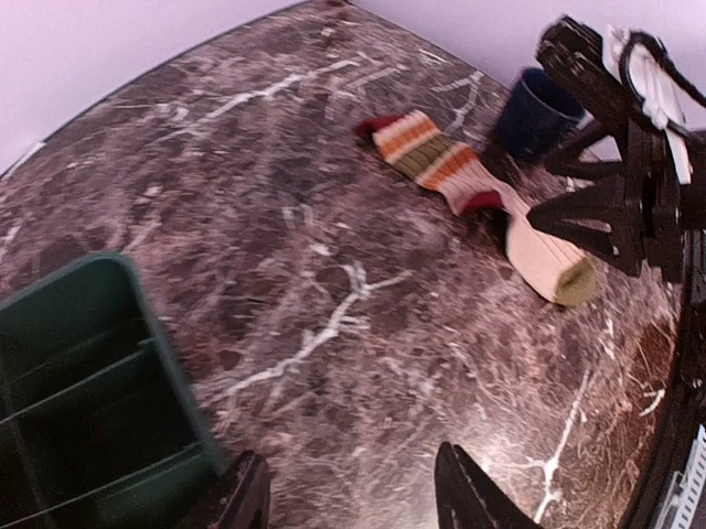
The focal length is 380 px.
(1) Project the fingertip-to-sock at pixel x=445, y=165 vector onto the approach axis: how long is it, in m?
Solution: 0.311
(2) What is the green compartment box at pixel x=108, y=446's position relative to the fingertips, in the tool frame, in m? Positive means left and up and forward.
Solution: 0.170, -0.117, 0.078
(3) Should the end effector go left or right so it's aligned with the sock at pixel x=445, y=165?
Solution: right
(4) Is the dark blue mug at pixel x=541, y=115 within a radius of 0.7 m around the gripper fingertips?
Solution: yes
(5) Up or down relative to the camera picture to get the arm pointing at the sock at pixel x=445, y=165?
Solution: up
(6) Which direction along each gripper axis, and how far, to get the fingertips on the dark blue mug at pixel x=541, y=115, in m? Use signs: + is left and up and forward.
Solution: -0.203, 0.094, 0.311
